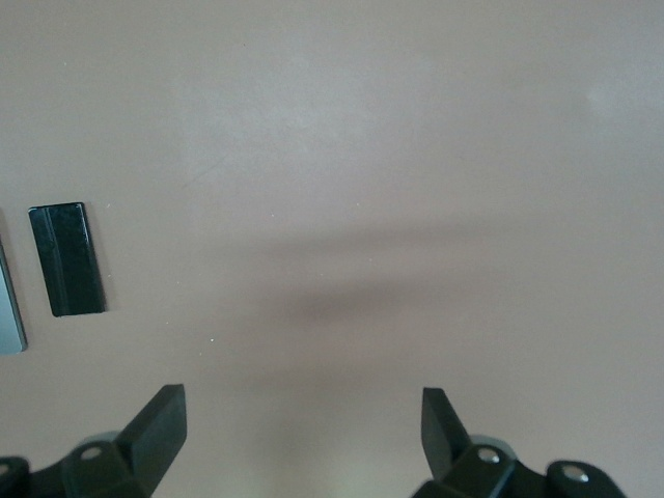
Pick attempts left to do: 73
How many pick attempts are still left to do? 73 pick attempts
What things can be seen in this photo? A black rectangular object, part of a grey object, and two gripper fingers
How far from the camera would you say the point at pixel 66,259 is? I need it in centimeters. 56.1
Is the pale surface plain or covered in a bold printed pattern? Plain, with small specks and soft shadows
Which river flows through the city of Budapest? The Danube flows through Budapest.
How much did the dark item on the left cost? I can't tell its price from the photo.
